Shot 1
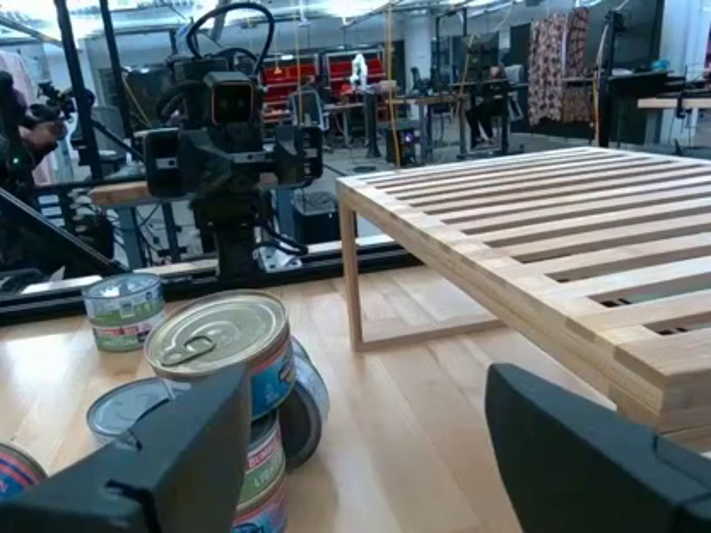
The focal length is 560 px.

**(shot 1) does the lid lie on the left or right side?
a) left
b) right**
a

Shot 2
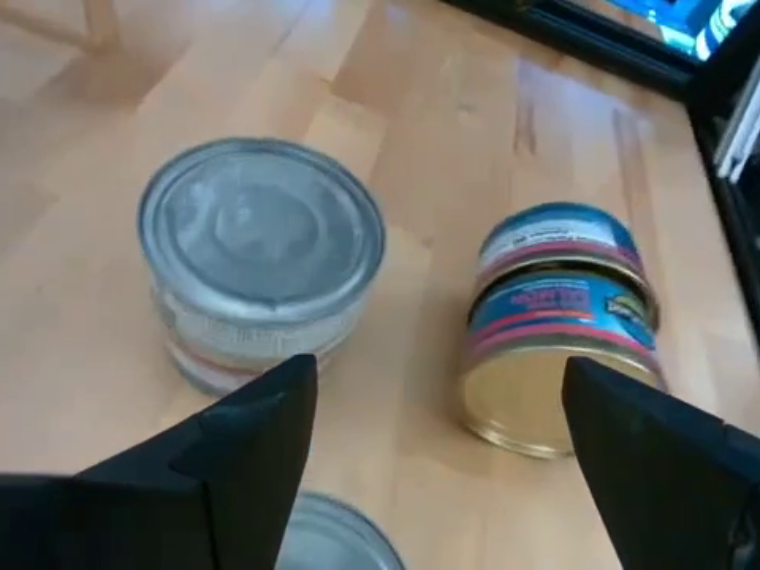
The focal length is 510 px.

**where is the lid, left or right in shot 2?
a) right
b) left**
b

